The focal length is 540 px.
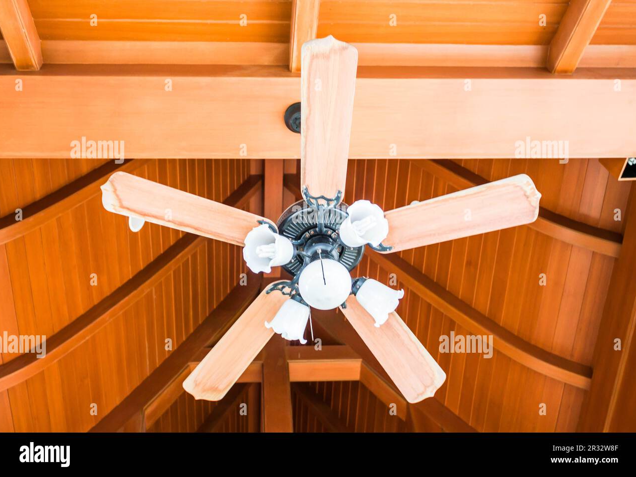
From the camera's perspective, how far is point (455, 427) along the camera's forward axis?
538 centimetres

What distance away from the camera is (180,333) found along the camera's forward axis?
573 centimetres

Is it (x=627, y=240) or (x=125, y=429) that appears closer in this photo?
(x=627, y=240)

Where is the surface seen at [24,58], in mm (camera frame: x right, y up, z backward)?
(-1607, 986, -2952)

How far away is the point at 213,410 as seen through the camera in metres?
6.78

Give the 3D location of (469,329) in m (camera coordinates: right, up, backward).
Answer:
(1.45, -0.87, -5.15)

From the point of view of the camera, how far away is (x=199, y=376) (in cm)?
220

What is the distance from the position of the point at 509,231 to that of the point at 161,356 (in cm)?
361

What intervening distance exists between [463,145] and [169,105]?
5.65ft

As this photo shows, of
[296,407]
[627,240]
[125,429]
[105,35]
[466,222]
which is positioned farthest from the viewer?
[296,407]

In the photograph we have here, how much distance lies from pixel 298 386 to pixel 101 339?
3.17m

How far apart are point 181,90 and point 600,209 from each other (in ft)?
10.8

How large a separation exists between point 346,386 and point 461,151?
4.29 meters

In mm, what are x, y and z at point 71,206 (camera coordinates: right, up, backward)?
(-1845, 237, -4042)

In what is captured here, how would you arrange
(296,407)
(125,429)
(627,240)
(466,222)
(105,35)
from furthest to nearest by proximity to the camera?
(296,407) > (125,429) > (627,240) > (105,35) > (466,222)

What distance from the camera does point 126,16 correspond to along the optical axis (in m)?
2.95

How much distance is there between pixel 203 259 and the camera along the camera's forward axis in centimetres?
588

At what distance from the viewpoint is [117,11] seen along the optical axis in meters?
2.93

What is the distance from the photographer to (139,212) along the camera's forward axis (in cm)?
193

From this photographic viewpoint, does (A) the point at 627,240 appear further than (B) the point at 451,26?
Yes

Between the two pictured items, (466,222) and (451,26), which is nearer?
(466,222)

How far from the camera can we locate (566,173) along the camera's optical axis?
430cm

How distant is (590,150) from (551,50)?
64 centimetres
